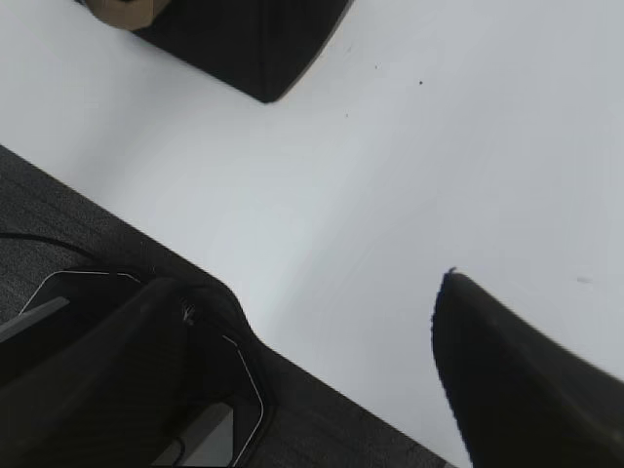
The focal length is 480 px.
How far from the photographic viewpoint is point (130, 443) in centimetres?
9.0

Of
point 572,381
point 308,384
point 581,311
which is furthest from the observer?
point 308,384

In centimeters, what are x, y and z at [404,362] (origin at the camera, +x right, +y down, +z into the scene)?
(7.1, 11.6, 38.0)

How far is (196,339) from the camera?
1097mm

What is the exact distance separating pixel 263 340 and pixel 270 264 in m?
0.06

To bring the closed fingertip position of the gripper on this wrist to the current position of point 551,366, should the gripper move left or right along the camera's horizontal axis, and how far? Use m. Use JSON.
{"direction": "right", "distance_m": 0.040}

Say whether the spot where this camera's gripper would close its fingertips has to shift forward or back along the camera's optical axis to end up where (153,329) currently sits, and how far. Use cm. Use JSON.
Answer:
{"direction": "back", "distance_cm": 2.1}

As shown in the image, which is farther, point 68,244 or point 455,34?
point 68,244

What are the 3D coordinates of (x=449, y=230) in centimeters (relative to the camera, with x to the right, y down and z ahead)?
(11.3, 1.2, 40.0)

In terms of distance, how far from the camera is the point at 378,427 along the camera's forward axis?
41.88 inches

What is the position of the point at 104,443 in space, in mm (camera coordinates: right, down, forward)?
(-34, 37, 79)

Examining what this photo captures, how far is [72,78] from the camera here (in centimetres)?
43.7

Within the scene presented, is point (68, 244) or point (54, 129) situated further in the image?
point (68, 244)

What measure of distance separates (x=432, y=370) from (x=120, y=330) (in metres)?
0.33

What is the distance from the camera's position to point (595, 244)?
394 millimetres

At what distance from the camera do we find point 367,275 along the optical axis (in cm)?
39.5

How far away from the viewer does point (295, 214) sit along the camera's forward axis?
407 mm

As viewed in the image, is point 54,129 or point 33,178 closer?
point 54,129

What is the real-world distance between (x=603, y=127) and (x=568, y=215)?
0.280ft

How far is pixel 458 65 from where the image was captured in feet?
1.40

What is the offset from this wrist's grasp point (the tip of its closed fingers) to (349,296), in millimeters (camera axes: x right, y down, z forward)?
(30, 41, 271)

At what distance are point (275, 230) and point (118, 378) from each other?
1.053 ft

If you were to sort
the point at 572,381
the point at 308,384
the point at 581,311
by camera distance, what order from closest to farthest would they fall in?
the point at 572,381 → the point at 581,311 → the point at 308,384

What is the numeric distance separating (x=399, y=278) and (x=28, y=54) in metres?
0.39

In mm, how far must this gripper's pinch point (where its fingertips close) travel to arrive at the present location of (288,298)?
276

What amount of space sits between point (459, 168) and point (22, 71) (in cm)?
40.2

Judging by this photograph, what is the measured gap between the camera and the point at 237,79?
41.4 centimetres
